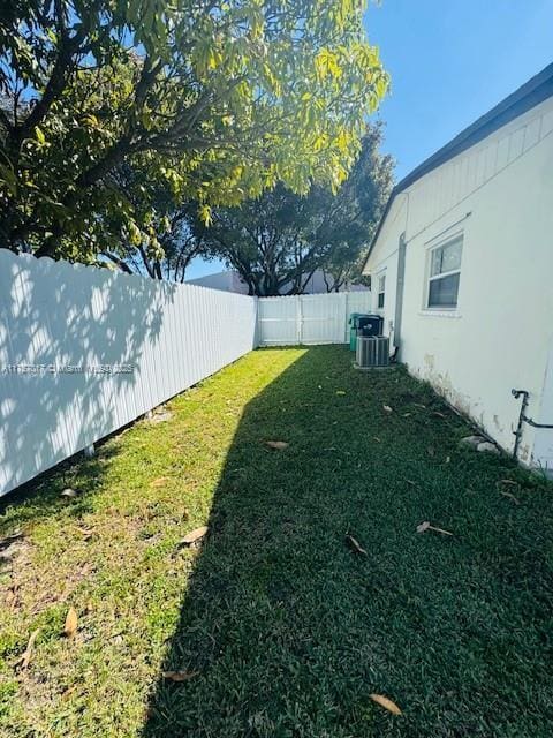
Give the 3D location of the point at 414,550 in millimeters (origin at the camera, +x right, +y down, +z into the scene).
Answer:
(852, 1123, 2016)

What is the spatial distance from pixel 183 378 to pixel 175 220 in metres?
11.8

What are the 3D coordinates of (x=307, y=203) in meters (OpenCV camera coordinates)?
(1.42, -7.69, 15.15)

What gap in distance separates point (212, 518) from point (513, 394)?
2.74m

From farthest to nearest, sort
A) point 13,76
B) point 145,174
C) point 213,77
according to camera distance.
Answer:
point 145,174 > point 13,76 > point 213,77

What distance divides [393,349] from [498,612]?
6529mm

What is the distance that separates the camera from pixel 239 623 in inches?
63.5

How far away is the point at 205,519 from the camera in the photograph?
7.94 ft

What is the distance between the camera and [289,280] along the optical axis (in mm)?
20234

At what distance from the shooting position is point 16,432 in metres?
2.57

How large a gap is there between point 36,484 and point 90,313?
171cm

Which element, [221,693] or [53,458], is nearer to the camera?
[221,693]

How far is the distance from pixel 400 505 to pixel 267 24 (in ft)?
12.7

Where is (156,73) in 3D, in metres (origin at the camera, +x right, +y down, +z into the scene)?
(-1.13, -2.78, 3.06)

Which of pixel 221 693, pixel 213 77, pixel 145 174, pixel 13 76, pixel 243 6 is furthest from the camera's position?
pixel 145 174

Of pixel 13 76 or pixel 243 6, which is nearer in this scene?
pixel 243 6

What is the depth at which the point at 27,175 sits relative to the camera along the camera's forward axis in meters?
3.42

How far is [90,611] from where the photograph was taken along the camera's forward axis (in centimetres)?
172

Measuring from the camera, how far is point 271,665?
1410mm

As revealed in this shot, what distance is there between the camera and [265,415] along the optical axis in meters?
4.47

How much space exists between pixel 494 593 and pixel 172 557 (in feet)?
6.05

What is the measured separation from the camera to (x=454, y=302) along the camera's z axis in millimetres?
4551

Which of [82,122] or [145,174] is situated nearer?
[82,122]
